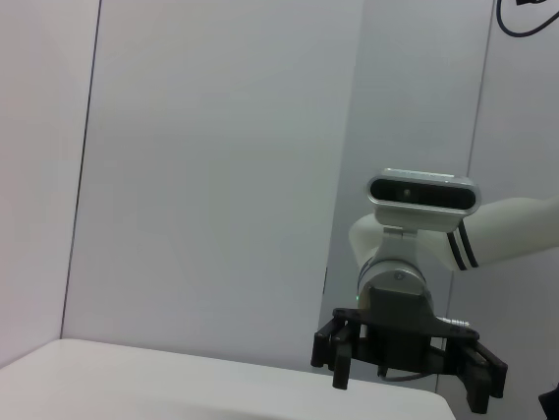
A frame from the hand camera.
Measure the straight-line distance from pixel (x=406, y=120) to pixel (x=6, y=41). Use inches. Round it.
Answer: 37
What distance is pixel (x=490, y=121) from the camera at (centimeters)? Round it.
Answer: 141
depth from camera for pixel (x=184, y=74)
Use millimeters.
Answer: 899
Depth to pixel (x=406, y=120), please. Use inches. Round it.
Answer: 56
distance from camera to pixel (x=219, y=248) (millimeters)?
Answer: 914
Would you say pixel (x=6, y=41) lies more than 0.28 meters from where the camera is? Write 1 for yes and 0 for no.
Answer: 1
